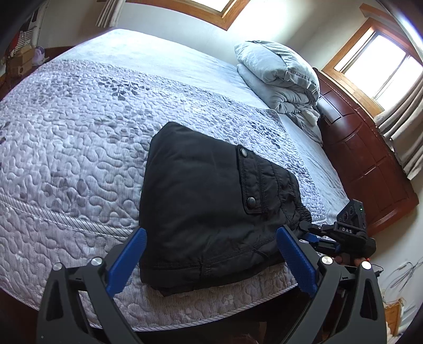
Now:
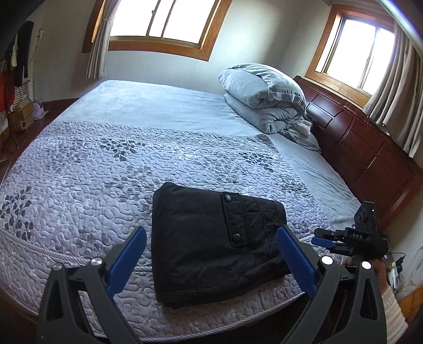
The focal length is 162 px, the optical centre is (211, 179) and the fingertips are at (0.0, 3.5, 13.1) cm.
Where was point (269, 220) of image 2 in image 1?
[284, 188]
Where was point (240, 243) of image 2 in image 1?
[254, 210]
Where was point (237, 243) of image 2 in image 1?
[251, 210]
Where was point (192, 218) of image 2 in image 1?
[201, 168]
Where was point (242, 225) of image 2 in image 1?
[257, 188]
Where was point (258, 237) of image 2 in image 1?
[272, 206]
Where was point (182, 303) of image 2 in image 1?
[178, 288]
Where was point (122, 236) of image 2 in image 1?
[105, 186]
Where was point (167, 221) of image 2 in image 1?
[167, 167]
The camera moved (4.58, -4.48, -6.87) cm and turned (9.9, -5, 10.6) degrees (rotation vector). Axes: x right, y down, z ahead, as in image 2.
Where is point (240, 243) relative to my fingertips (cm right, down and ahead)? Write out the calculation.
Same point in image 1: (254, 210)
Lens distortion: small
Without the rotation = (254, 210) rotated by (-9.9, 5, -10.6) degrees = (280, 231)
Parallax in x = 280 - 240 = 40 px
Pixels from centre = 280 - 211 = 69 px
Depth = (focal length · move right - pixels from centre · move ahead) / parallax = (162 · 4.58 - 69 · (-6.87)) / 40 = (741.96 - (-474.03)) / 40 = 1215.99 / 40 = 30.4 cm
Right of the camera ≈ 5.9 cm
Down from the camera ≈ 12.8 cm
Offset = (right, down, depth) - fingertips = (5.9, 12.8, 30.4) - (0.0, 3.5, 13.1) = (5.9, 9.3, 17.3) cm
Between the fingers? no
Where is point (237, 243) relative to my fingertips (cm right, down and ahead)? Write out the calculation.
Same point in image 1: (251, 210)
Lens distortion: small
Without the rotation = (251, 210) rotated by (-9.9, 5, -10.6) degrees = (277, 231)
Parallax in x = 277 - 237 = 40 px
Pixels from centre = 277 - 211 = 66 px
Depth = (focal length · move right - pixels from centre · move ahead) / parallax = (162 · 4.58 - 66 · (-6.87)) / 40 = (741.96 - (-453.42)) / 40 = 1195.38 / 40 = 29.9 cm
Right of the camera ≈ 5.1 cm
Down from the camera ≈ 12.6 cm
Offset = (right, down, depth) - fingertips = (5.1, 12.6, 29.9) - (0.0, 3.5, 13.1) = (5.1, 9.1, 16.8) cm
Between the fingers? no
